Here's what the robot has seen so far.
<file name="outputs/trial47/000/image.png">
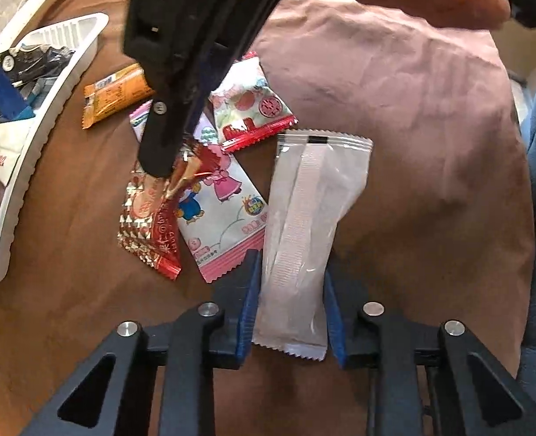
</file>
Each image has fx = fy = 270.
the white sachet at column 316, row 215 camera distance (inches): 4.4
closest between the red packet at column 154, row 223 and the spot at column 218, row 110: red packet at column 154, row 223
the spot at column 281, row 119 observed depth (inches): 5.9
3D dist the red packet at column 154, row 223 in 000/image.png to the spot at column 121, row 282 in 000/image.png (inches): 1.8
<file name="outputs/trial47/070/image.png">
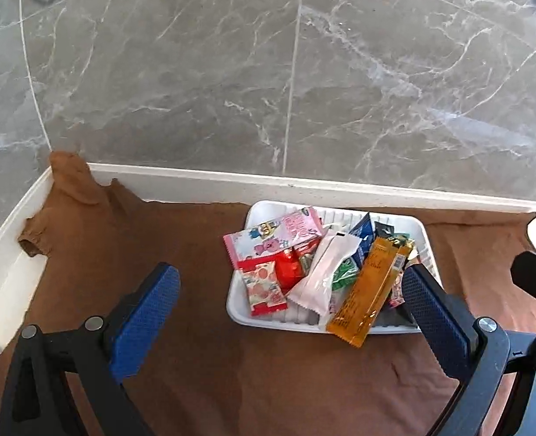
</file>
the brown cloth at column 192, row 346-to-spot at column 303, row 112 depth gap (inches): 1.9
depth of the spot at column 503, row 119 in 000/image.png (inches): 5.7
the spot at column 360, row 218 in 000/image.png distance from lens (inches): 5.4
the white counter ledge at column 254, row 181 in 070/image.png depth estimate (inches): 15.7
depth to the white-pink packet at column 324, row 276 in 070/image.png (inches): 10.6
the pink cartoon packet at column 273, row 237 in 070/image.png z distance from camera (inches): 12.9
